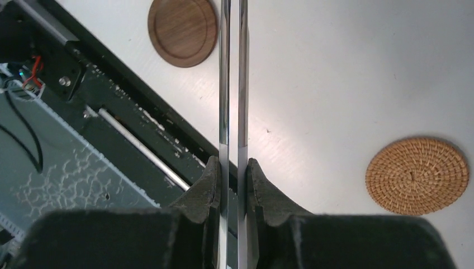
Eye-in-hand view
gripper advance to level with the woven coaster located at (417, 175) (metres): 0.052
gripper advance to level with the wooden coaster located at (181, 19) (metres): 0.197
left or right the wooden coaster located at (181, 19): left
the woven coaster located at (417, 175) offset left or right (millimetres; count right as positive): 203
